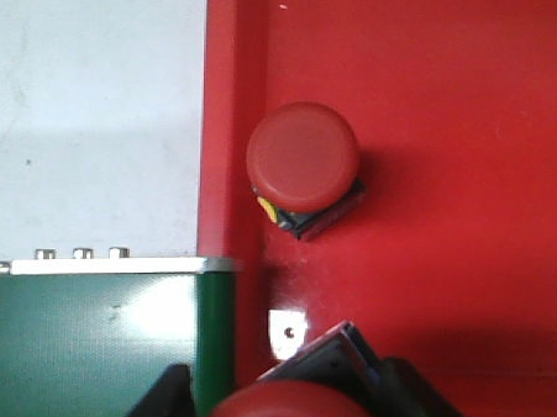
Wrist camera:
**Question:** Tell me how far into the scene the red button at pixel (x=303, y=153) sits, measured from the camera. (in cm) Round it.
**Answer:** 21 cm.

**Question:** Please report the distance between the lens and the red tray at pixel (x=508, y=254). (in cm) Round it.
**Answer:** 27 cm.

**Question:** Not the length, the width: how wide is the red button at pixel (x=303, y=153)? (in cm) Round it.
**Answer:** 4 cm.

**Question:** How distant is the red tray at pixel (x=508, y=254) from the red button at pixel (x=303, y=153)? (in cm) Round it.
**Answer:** 11 cm.

